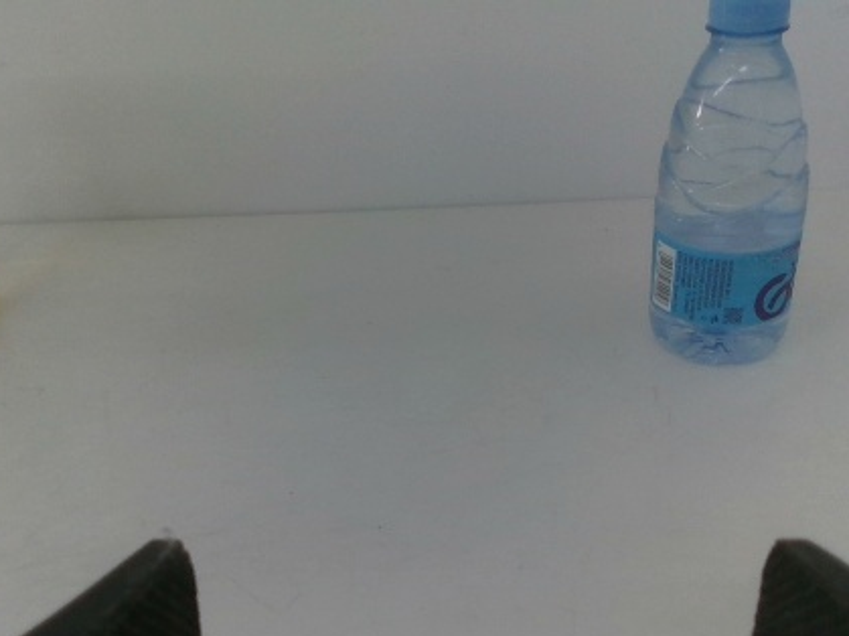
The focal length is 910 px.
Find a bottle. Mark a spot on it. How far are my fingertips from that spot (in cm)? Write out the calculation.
Where the fingertips would meet: pixel (471, 616), depth ≈ 11.9 cm
Bottle: pixel (736, 173), depth ≈ 39.2 cm
Forward = object depth − fingertip depth = 39.2 − 11.9 = 27.3 cm
Right of the fingertips ≈ 13.0 cm
Down from the fingertips ≈ -11.6 cm
Distance = √(forward² + right² + down²) = √(27.3² + 13.0² + (-11.6)²) = 32.4 cm
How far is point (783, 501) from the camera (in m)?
0.35
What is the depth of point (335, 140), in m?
0.61
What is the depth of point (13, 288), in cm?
57.0
